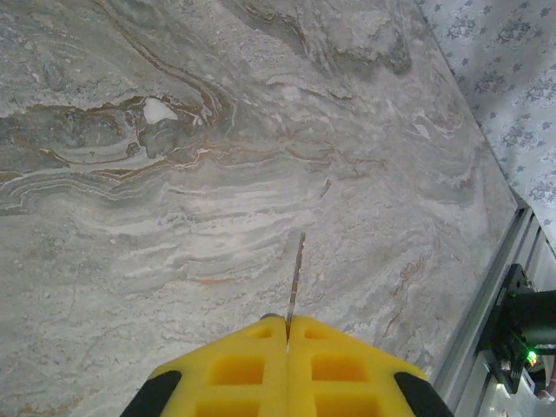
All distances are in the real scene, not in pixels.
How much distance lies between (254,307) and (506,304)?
0.366 metres

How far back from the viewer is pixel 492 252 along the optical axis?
47.8cm

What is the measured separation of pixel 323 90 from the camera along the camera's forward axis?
1.122 ft

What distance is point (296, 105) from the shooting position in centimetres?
30.7

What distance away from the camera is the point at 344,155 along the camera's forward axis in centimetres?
32.7

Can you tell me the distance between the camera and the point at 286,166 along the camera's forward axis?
27.3 cm

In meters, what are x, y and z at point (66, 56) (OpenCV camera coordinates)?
(-0.119, -0.086, 0.191)

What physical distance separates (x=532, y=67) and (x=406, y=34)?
0.243 metres

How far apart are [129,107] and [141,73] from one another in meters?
0.028

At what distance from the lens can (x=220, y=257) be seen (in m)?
0.212

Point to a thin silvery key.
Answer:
[295, 276]

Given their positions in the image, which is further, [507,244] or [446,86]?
[446,86]

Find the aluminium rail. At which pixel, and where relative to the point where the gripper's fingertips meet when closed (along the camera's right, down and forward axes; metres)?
(486, 304), offset (0.255, 0.082, 0.318)

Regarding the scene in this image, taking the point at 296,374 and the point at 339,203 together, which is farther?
the point at 339,203

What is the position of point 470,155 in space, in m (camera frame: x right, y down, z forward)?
(0.314, -0.085, 0.546)

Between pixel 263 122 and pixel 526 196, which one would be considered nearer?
pixel 263 122

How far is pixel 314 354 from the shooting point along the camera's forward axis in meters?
0.071

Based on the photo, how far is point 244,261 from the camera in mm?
222

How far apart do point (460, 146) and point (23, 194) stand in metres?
0.561
